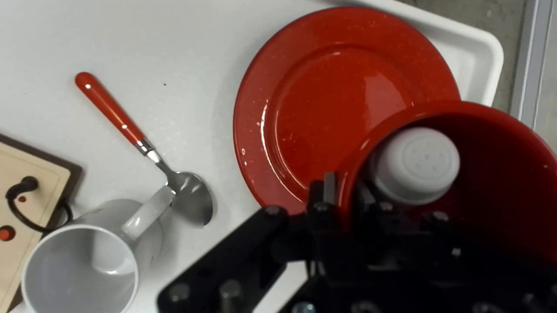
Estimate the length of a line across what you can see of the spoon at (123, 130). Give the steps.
Real span ≈ 19.0 cm
Edge pixels: (75, 82), (211, 218)
Span in the image = √((211 - 75)² + (218 - 82)²) = 192 px
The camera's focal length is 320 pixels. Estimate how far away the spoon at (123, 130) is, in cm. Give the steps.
Depth = focal length · real span / span in the image = 320 · 19.0 / 192 = 31.7 cm
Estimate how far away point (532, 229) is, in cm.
15.2
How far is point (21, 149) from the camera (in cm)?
31.6
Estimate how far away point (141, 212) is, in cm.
26.3
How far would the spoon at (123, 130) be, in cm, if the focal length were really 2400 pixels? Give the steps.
Depth = focal length · real span / span in the image = 2400 · 19.0 / 192 = 237.5 cm
